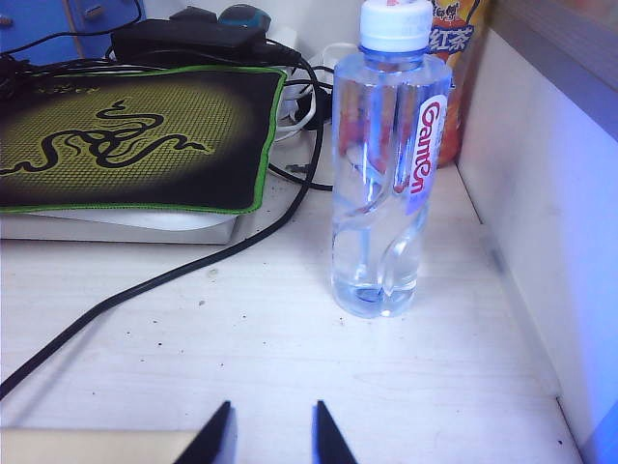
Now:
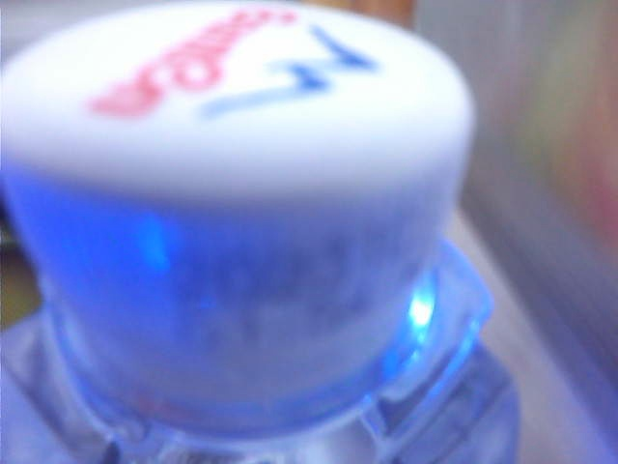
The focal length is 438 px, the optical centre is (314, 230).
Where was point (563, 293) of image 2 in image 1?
[552, 36]
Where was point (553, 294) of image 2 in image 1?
[548, 41]
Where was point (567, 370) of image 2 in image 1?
[550, 79]
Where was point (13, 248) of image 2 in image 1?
[195, 73]
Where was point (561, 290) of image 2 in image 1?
[551, 35]
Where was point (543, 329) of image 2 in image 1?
[541, 66]
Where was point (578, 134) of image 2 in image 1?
out of view
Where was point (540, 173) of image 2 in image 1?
out of view
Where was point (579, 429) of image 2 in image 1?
[552, 106]
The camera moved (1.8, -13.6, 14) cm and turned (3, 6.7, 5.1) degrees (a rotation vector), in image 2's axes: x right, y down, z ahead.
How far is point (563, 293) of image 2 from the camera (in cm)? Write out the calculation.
In image 1: (552, 36)
Lens distortion: small
With the camera's turn undone = (552, 36) rotated by (-3, -6.7, -5.1) degrees = (470, 55)
Disparity in y = 55 − 293 = -238 px
Pixels from centre = 55 − 230 = -175 px
Depth = (focal length × move down − pixels from centre × move ahead) ÷ disparity = (438 × (-13.6) − (-175) × 14) ÷ (-238) = (-5956.8 − (-2450)) ÷ (-238) = -3506.8 ÷ (-238) = 14.7 cm
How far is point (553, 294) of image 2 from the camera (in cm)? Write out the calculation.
In image 1: (548, 41)
Lens distortion: small
With the camera's turn undone = (548, 41) rotated by (-3, -6.7, -5.1) degrees = (467, 60)
Disparity in y = 60 − 294 = -234 px
Pixels from centre = 60 − 230 = -170 px
Depth = (focal length × move down − pixels from centre × move ahead) ÷ disparity = (438 × (-13.6) − (-170) × 14) ÷ (-234) = (-5956.8 − (-2380)) ÷ (-234) = -3576.8 ÷ (-234) = 15.3 cm
